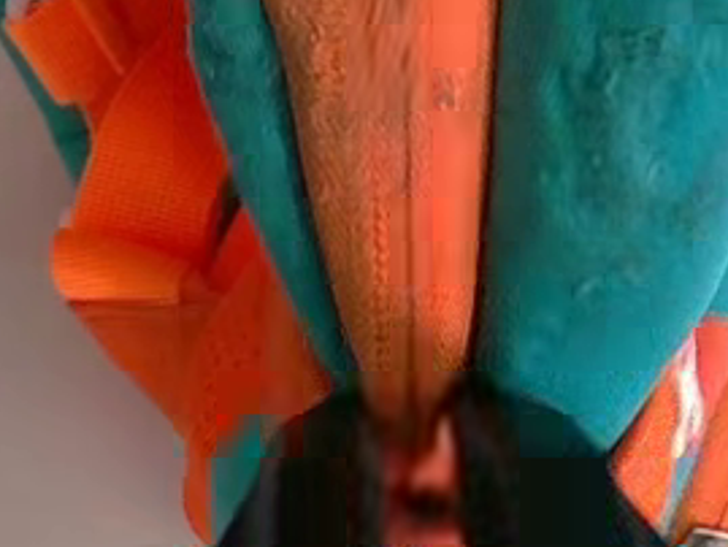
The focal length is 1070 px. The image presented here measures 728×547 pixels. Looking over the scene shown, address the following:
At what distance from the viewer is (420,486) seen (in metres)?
0.096

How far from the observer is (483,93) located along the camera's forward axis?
0.075 metres

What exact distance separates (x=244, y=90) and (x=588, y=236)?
0.028m

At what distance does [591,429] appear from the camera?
0.093m

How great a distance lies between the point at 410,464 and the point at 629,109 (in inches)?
1.49

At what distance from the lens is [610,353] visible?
0.284 ft

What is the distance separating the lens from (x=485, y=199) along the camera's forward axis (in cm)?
8.1

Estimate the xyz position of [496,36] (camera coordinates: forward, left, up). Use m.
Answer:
(0.074, -0.009, 0.017)

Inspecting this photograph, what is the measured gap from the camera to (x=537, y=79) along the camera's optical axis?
7.4 centimetres

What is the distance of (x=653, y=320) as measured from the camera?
8.6 centimetres

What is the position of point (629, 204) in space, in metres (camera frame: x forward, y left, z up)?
(0.079, -0.020, 0.005)

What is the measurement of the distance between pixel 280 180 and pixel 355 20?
14 millimetres

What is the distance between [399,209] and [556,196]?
0.46 inches

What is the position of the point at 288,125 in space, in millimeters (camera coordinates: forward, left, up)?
(76, 5, 11)

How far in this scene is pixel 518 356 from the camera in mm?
87

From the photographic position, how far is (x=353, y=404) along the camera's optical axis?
0.086 meters
